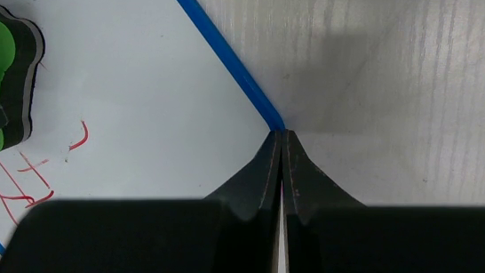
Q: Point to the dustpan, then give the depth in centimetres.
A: The camera can't see the dustpan from here.
Q: Which way to the whiteboard located at (115, 68) from the tool tip, left or right?
A: Left
